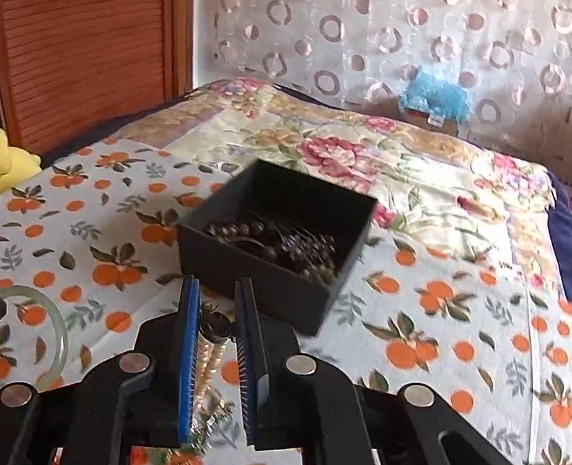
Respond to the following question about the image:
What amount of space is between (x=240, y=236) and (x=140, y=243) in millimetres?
95

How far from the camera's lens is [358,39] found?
1860 millimetres

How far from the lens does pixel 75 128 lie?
0.987 metres

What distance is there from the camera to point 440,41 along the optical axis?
1.723 metres

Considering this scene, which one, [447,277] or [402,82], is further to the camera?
[402,82]

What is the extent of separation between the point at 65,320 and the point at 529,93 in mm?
2155

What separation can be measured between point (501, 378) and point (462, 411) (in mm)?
53

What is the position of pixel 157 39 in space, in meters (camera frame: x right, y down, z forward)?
(-0.443, -0.690, 1.182)

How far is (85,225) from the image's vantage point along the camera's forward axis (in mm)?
347

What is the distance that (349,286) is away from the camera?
329mm

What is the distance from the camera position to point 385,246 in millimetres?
376

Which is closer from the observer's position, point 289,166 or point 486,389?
point 486,389

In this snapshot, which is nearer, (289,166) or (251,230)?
(251,230)

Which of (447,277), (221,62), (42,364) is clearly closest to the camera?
(42,364)

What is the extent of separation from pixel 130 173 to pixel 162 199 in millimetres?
72

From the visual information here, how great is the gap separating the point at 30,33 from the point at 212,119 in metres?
0.640

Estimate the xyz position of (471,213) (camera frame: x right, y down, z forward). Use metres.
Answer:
(0.521, -0.041, 0.978)

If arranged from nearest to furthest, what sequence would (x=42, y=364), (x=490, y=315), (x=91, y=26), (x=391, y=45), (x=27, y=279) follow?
(x=42, y=364) → (x=27, y=279) → (x=490, y=315) → (x=91, y=26) → (x=391, y=45)

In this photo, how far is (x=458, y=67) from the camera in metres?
1.762

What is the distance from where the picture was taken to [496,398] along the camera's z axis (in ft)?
0.809

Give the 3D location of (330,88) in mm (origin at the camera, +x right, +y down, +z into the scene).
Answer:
(273, -812, 2083)

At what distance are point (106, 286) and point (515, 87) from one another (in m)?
2.085

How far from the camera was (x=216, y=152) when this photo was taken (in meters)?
1.060
